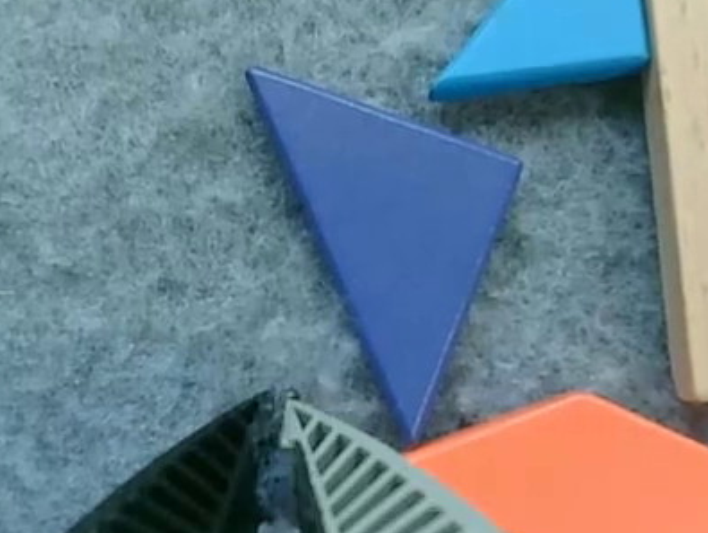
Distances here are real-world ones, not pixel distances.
Query: Give me the direct distance from pixel [655, 173] to pixel [386, 94].
Result: 4.5 centimeters
Query: How far does the camera sit from pixel [386, 94]?
Result: 13.9 centimeters
Query: From where this photo was taken, how far away is pixel [509, 297]?
Result: 13.4 centimeters
